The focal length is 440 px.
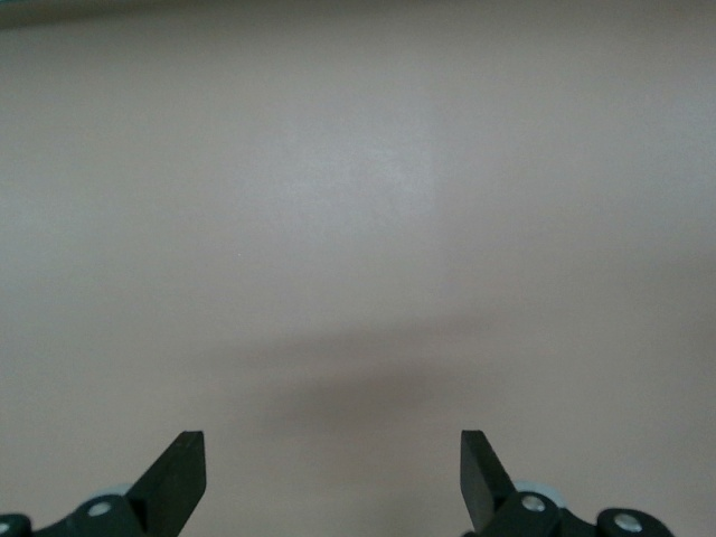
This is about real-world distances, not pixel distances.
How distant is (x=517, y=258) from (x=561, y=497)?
13.59 inches

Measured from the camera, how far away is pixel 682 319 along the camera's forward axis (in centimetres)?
59.3

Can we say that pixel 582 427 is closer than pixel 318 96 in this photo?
No

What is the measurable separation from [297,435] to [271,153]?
38.7cm

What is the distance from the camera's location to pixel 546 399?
60.1cm

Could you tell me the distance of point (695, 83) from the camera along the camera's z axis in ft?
1.858

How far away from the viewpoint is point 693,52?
0.563 metres

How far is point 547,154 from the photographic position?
1.881 feet

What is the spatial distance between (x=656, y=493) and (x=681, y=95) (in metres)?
0.551

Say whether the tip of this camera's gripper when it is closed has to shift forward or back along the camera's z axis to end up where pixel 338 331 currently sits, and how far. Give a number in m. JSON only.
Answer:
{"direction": "forward", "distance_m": 0.427}

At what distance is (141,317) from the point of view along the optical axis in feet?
1.931

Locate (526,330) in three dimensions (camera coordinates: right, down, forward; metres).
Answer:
(0.226, 0.078, 0.593)

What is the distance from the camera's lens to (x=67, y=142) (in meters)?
0.568

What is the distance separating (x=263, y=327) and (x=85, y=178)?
0.308m

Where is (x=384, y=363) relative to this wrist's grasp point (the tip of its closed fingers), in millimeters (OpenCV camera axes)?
(42, 61, 431)

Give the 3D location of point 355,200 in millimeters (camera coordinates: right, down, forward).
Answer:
(-8, -96, 577)

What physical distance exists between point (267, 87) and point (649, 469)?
2.443ft

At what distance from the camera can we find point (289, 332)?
0.591m

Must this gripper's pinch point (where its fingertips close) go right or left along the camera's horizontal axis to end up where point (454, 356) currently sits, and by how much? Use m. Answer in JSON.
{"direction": "right", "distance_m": 0.138}

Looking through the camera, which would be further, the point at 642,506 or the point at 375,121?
the point at 642,506

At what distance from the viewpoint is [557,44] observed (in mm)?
561

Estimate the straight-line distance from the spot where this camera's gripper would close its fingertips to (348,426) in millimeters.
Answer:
464

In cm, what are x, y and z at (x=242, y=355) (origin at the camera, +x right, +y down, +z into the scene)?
(-16.3, 11.2, 59.4)

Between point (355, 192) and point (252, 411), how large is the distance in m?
0.331
